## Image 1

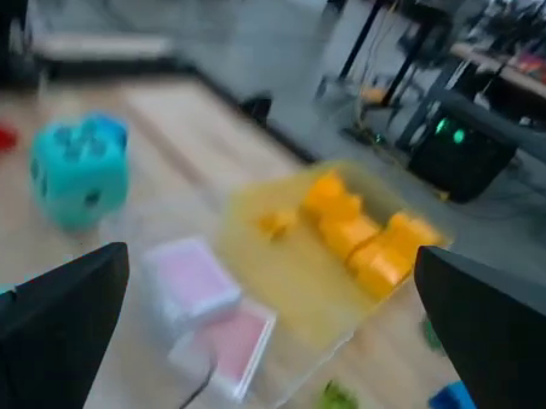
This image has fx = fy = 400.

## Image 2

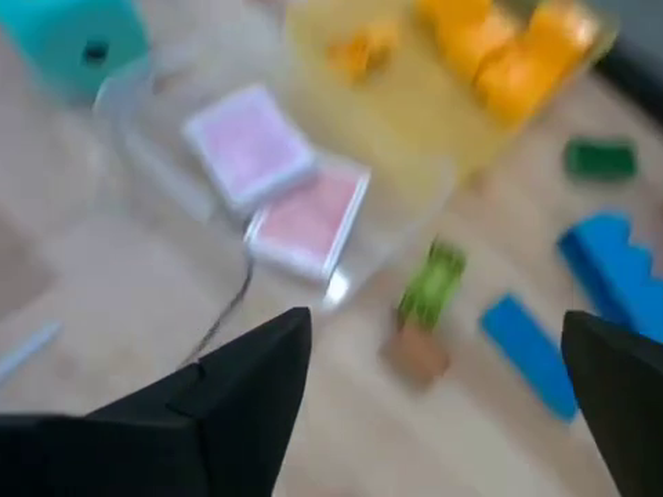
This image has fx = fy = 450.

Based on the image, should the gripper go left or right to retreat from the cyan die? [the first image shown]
right
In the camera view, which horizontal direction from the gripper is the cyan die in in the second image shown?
left
